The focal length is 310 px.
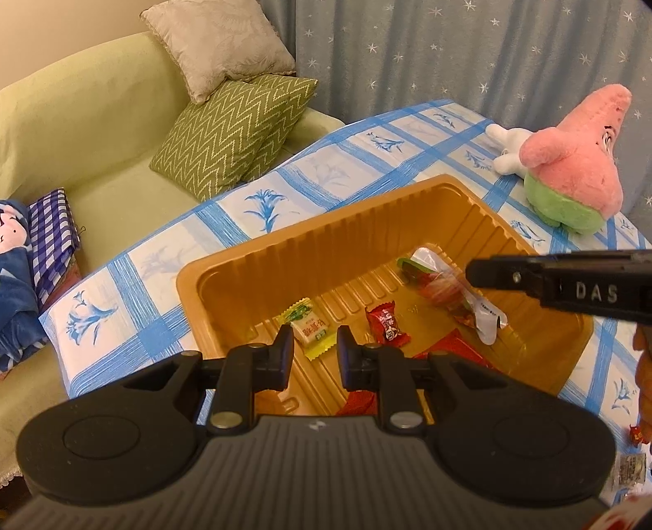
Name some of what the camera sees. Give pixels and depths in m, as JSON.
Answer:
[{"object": "green sofa", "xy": [78, 132], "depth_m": 0.653}, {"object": "red candy", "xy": [387, 323], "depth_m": 0.230}, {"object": "yellow-green candy", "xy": [310, 328], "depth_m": 0.232}, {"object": "orange plastic tray", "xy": [308, 239], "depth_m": 0.226}, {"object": "long green-and-silver packet", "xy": [448, 293], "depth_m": 0.254}]

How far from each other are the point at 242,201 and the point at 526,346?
0.334 m

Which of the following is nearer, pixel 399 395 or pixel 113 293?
pixel 399 395

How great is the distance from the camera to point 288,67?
3.090 feet

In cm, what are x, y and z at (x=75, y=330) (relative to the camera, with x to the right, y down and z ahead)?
(-23.0, 6.3, 20.9)

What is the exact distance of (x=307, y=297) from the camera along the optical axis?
0.258 m

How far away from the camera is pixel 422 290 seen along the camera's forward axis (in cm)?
27.5

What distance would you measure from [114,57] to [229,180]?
612mm

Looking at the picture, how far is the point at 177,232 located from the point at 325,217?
16.5 cm

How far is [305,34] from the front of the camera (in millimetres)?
844

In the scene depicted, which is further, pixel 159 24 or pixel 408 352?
pixel 159 24

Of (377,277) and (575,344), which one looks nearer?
(575,344)

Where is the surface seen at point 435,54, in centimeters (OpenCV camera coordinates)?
(29.3, -55.2, 63.7)

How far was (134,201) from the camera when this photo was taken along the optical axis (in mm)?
783

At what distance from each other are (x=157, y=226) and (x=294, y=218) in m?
0.586

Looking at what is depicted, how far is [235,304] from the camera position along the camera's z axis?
0.218 metres

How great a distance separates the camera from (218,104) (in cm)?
76.3

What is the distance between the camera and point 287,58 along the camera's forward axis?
92.8 cm
